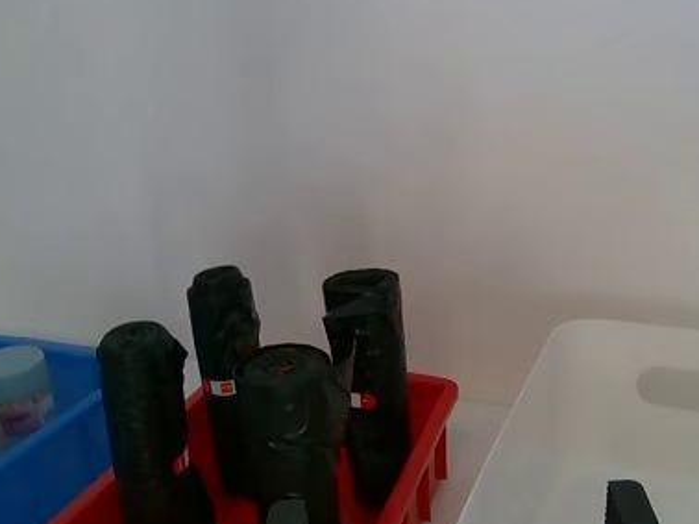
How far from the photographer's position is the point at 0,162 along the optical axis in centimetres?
72.6

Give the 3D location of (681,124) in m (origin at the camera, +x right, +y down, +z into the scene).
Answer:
(0.229, -0.095, 0.481)

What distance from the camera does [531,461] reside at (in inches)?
17.05

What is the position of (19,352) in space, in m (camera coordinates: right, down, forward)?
(-0.239, 0.067, 0.561)

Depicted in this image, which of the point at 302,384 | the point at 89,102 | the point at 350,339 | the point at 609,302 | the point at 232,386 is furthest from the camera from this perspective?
the point at 89,102

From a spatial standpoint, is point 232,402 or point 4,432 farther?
point 4,432

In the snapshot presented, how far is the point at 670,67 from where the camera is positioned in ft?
1.548

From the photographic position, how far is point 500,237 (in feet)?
1.840

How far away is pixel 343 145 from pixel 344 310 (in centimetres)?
19.8

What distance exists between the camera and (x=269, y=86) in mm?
596

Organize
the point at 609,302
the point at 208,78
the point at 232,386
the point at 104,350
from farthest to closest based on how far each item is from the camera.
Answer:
1. the point at 208,78
2. the point at 609,302
3. the point at 232,386
4. the point at 104,350

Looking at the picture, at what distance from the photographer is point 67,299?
757 millimetres

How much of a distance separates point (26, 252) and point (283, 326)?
27.7 cm

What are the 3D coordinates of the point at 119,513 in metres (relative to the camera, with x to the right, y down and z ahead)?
(-0.132, 0.146, 0.434)

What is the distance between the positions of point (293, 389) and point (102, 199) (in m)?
0.428

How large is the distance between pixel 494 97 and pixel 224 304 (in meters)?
0.243

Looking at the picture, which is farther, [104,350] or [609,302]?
[609,302]

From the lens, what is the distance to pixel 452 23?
52.2 centimetres

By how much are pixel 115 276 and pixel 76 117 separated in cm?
15.0

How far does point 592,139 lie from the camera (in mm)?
508

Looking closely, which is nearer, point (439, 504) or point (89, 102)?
point (439, 504)

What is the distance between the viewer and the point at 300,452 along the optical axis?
34.3cm

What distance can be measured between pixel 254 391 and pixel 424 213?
27.8cm
